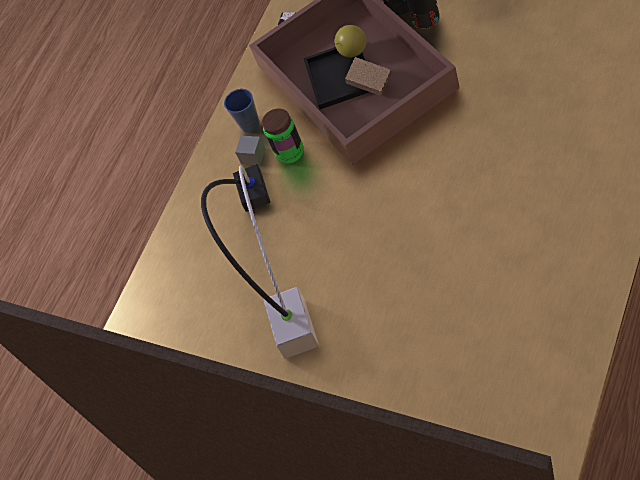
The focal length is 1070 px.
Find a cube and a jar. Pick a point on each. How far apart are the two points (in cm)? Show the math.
Cube: pixel (250, 150), depth ≈ 236.8 cm
Jar: pixel (282, 135), depth ≈ 229.3 cm
Offset across the image ≈ 7.8 cm
Depth offset = 236.8 − 229.3 = 7.5 cm
Straight-line distance = √(offset across the image² + depth offset²) = √(7.8² + 7.5²) = 10.8 cm
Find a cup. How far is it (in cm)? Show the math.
Position in the image: (242, 109)
Edge pixels: (234, 91), (253, 130)
Size in the image = √((253 − 234)² + (130 − 91)²) = 43 px
Physical size ≈ 9.7 cm
Depth = focal length × physical size / size in the image = 1070 × 9.7 / 43 = 241.4 cm
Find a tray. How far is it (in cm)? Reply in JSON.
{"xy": [331, 77], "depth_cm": 247.5}
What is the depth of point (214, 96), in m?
3.370
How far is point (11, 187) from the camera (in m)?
3.377
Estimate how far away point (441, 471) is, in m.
1.626
